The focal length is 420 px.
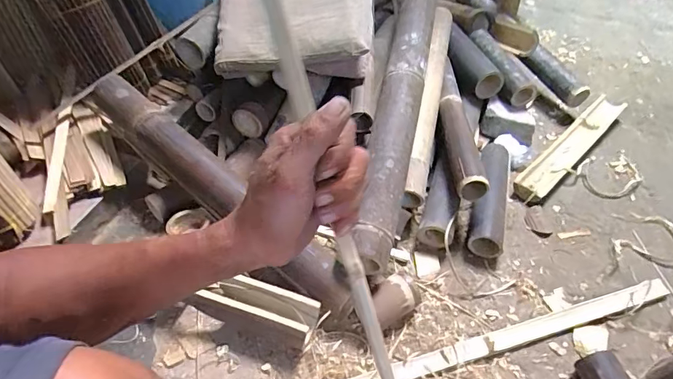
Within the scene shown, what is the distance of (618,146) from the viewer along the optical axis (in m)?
0.972

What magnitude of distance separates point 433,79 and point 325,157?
0.688 meters

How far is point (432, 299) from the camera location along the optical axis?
2.392 ft

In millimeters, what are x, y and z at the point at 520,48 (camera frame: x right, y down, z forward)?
(468, -359, 1074)

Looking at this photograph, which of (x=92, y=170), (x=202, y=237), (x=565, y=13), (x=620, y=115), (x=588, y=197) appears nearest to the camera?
(x=202, y=237)

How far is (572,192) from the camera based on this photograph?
0.901m

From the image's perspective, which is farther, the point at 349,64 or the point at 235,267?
the point at 349,64

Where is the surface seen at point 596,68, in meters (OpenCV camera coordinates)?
(0.746, -0.345, 1.210)

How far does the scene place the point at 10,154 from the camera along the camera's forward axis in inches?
31.63

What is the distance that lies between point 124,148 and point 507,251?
793 millimetres

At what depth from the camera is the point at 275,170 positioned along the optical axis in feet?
0.918

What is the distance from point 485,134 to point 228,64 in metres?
0.605

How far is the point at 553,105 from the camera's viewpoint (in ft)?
3.528

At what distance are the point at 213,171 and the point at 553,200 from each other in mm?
681

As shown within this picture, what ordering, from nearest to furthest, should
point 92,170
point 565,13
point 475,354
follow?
1. point 475,354
2. point 92,170
3. point 565,13

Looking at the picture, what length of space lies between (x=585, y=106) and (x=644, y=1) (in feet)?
2.549

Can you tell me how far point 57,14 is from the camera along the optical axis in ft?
2.770

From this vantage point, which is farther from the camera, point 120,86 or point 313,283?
point 120,86

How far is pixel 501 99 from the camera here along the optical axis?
98.5 cm

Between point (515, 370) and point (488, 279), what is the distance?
157mm

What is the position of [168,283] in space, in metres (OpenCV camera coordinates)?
(-0.123, 0.069, 0.308)

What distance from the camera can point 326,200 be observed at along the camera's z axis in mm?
305

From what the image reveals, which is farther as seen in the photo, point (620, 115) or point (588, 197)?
point (620, 115)
